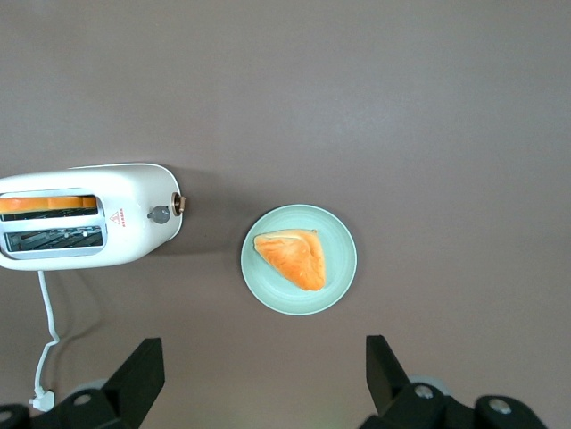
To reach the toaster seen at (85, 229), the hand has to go left.
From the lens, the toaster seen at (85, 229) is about 18.2 inches away.
